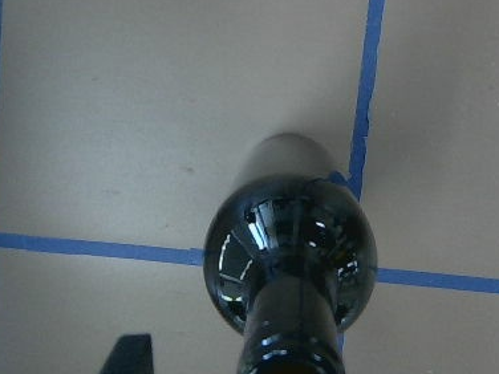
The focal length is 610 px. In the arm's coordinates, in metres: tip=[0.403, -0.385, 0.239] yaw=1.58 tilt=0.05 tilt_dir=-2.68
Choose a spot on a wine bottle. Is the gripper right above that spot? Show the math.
Wine bottle: at (283, 248)
Where the gripper would land: (328, 317)
Error right in the image ≈ -0.014 m
Error up in the image ≈ 0.007 m
Image right, in the arm's axes = (cos(yaw), sin(yaw)) = (cos(1.58), sin(1.58)) = (-0.009, 1.000)
Image up, in the arm's axes = (-sin(yaw), cos(yaw)) = (-1.000, -0.009)
Move = error right * image right + error up * image up = -0.014 * (-0.009, 1.000) + 0.007 * (-1.000, -0.009) = (-0.007, -0.014) m
Goal = tip + move = (0.403, -0.385) + (-0.007, -0.014) = (0.396, -0.399) m
Distance to move = sqrt((-0.007)^2 + (-0.014)^2) = 0.016 m
Lined up (within 0.02 m)? 0.016 < 0.02, so yes
